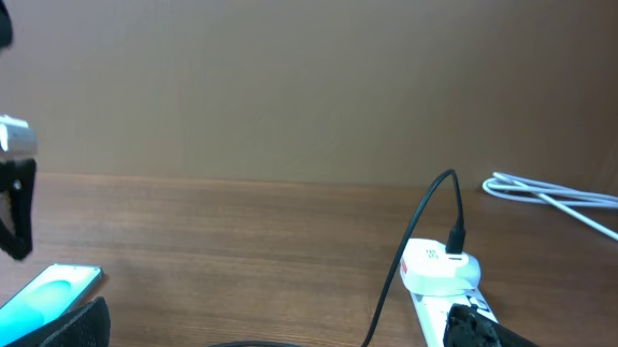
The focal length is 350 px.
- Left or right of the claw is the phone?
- left
